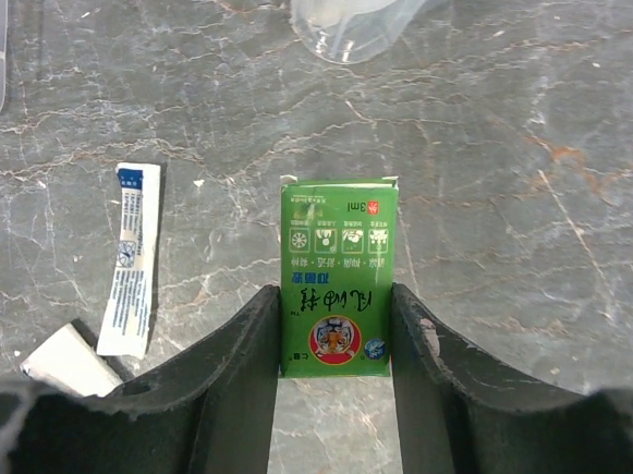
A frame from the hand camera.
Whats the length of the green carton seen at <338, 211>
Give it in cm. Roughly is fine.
5
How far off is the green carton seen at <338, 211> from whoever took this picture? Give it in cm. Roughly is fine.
13
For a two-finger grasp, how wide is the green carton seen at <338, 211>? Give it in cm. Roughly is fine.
3
